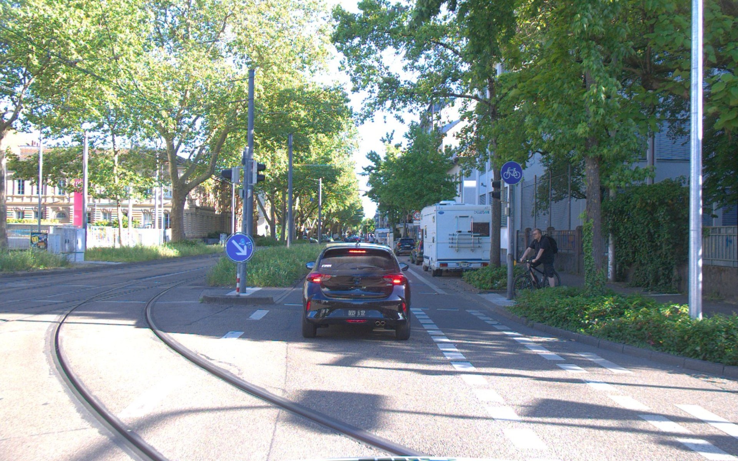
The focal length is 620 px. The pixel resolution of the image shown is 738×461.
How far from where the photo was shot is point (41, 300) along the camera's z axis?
586 inches

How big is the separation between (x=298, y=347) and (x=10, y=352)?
12.3ft

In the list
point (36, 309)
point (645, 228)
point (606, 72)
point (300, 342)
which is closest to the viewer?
point (300, 342)

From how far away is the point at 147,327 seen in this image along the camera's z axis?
1046cm

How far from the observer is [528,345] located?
31.7 ft

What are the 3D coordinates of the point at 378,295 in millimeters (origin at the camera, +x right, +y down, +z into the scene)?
(44, 936, 8893)

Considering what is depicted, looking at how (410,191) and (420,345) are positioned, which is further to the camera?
(410,191)

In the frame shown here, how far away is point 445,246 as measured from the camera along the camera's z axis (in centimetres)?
2429

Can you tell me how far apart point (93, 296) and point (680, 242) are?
1539cm

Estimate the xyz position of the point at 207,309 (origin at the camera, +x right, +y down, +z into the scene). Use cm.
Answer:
(-356, 167, 1318)

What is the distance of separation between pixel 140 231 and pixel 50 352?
223 ft

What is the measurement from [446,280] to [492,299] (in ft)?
24.1

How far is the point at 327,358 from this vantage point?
8.05m

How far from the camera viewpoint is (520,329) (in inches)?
449

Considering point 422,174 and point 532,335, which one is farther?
point 422,174

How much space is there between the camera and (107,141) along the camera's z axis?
118 ft

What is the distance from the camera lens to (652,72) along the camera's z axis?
13519 millimetres

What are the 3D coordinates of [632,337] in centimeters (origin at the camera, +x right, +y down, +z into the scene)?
(383, 157, 923)

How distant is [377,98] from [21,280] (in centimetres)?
1390

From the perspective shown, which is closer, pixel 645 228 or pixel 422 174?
pixel 645 228

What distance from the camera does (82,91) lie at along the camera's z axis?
1124 inches

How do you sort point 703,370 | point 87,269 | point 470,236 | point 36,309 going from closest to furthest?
point 703,370
point 36,309
point 470,236
point 87,269

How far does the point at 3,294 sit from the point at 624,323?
15089 millimetres
